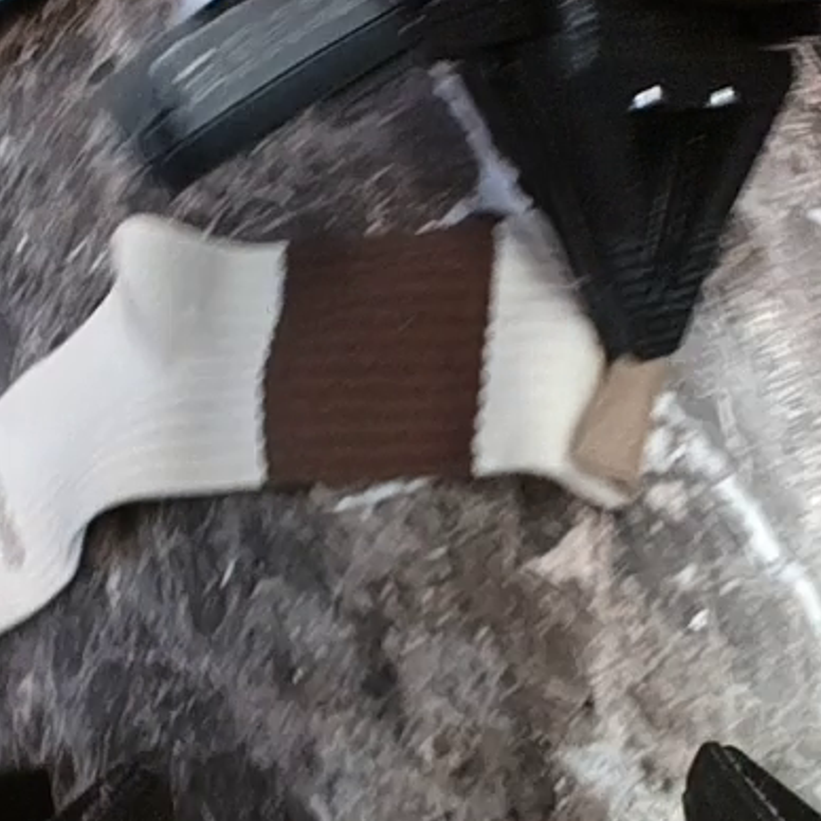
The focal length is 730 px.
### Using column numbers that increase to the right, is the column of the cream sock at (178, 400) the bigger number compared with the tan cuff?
No

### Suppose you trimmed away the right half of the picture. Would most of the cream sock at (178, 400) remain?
Yes

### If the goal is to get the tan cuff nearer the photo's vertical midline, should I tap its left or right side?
Right

